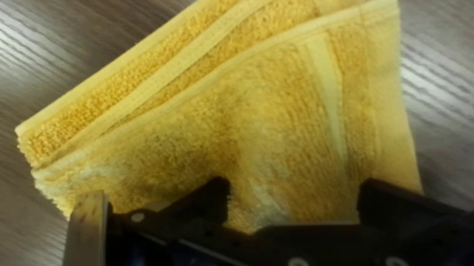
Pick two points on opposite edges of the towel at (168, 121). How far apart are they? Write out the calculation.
Actual span ≈ 19.1 cm
Edge pixels: (18, 137), (402, 98)
Span in pixels = √((402 - 18)² + (137 - 98)²) = 386 px
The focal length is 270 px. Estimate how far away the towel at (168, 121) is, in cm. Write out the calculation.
Depth = focal length · actual span / span in pixels = 270 · 19.1 / 386 = 13.4 cm
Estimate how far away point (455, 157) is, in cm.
13.8
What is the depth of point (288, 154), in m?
0.134
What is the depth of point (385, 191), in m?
0.119
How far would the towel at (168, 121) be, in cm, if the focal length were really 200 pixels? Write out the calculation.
Depth = focal length · actual span / span in pixels = 200 · 19.1 / 386 = 9.9 cm
